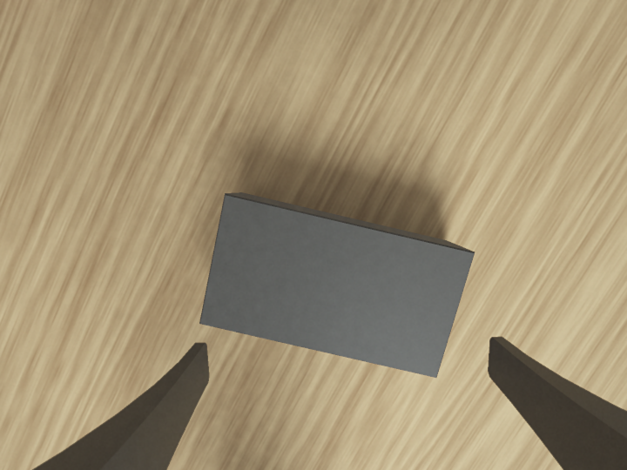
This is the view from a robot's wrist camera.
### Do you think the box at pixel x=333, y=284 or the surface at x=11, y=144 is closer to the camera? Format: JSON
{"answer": "box at pixel x=333, y=284"}

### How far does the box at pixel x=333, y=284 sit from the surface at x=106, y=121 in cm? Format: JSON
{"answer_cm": 17.0}

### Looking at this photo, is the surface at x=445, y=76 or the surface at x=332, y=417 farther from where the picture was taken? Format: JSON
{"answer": "surface at x=332, y=417"}

